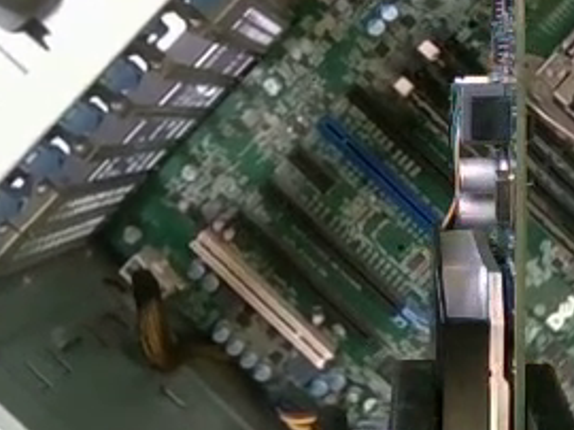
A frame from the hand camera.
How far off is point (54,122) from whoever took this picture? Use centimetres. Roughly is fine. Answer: That's 27 cm.
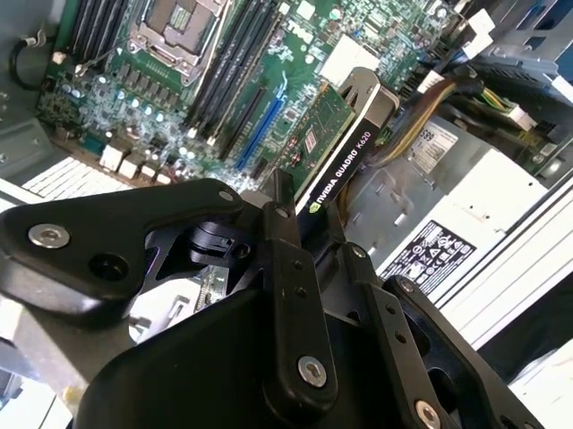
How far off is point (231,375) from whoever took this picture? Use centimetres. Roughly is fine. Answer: That's 6 cm.
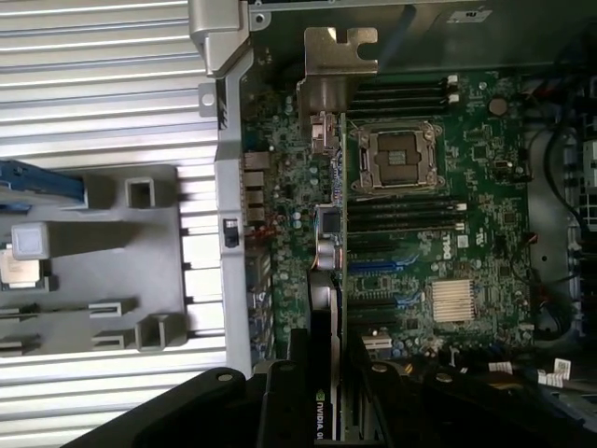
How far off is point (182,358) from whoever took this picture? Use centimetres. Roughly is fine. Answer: That's 42 cm.
